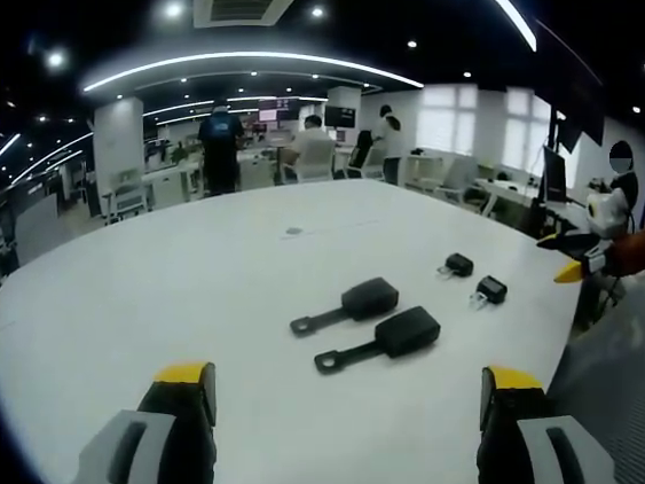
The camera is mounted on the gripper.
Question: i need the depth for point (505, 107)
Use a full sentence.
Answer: The depth of point (505, 107) is 316.4 cm.

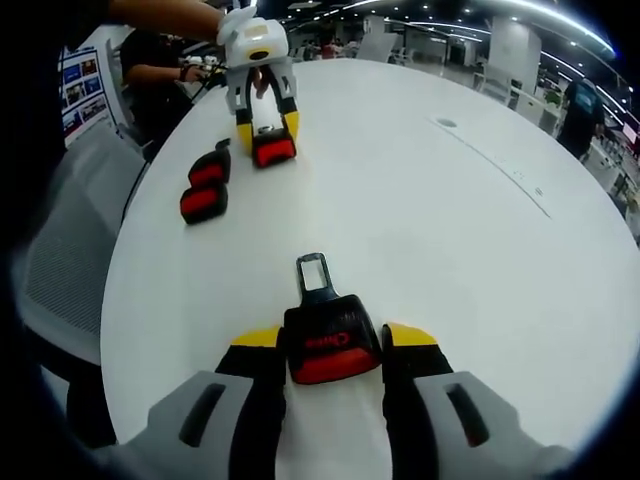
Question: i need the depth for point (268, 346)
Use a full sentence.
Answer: The depth of point (268, 346) is 8.2 cm.

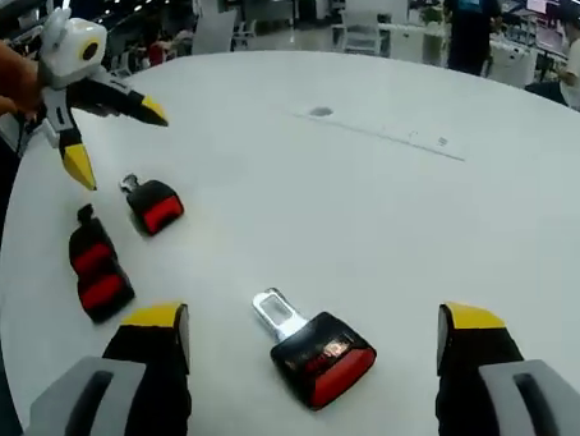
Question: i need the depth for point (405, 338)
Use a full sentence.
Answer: The depth of point (405, 338) is 16.9 cm.

